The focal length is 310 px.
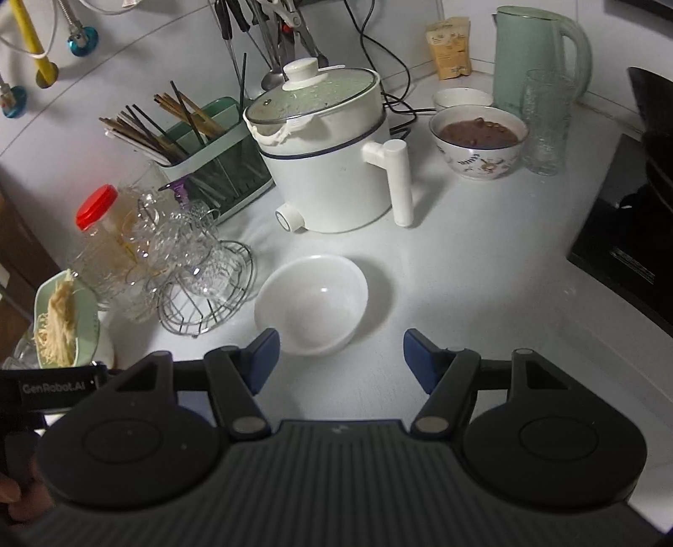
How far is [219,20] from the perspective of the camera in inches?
14.55

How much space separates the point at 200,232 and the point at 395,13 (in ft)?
2.28

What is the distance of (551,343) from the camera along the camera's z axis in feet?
0.83

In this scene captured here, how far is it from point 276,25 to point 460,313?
48.8 cm

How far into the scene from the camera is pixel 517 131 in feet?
1.29

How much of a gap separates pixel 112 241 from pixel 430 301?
16.79 inches

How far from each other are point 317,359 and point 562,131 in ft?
1.52

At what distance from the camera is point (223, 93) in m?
0.49

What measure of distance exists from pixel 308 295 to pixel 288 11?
0.43 metres

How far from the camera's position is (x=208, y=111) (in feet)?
1.58

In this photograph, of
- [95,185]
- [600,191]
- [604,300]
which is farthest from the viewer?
[95,185]

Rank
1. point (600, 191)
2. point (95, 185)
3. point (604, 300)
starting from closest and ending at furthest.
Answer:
point (604, 300) → point (600, 191) → point (95, 185)

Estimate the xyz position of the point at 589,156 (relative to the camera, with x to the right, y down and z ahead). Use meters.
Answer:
(0.455, -0.186, 0.412)

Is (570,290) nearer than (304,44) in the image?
Yes

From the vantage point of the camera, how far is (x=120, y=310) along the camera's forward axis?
0.38 m

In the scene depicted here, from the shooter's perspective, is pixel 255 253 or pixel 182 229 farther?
pixel 255 253

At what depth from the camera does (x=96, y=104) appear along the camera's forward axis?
1.153 feet

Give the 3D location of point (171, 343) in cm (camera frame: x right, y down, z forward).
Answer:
(-23.2, 11.7, 36.9)

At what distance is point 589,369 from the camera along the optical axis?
0.22 metres

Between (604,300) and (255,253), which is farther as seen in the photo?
(255,253)

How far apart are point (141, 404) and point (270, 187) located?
522 mm

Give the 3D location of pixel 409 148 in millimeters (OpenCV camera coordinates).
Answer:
(124, -197, 527)

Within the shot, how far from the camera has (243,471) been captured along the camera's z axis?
0.04m
